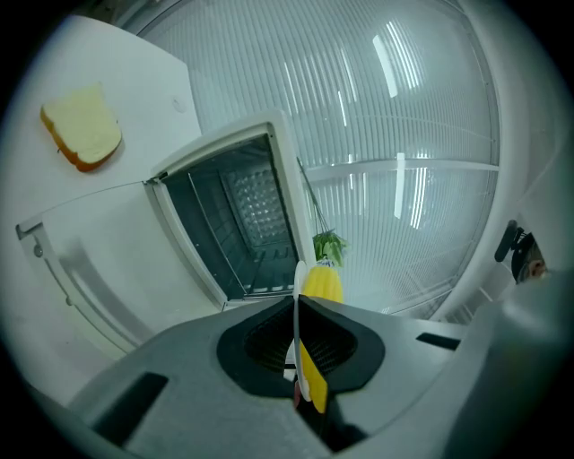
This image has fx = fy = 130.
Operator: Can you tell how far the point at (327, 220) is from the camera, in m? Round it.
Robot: 0.51 m
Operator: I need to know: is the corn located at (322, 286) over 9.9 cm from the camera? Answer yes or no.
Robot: yes
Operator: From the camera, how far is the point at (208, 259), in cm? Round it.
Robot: 29 cm
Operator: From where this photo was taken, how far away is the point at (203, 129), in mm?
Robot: 346 mm
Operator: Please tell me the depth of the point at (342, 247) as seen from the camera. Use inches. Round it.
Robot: 14 in
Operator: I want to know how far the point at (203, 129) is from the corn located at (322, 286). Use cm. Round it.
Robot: 56 cm
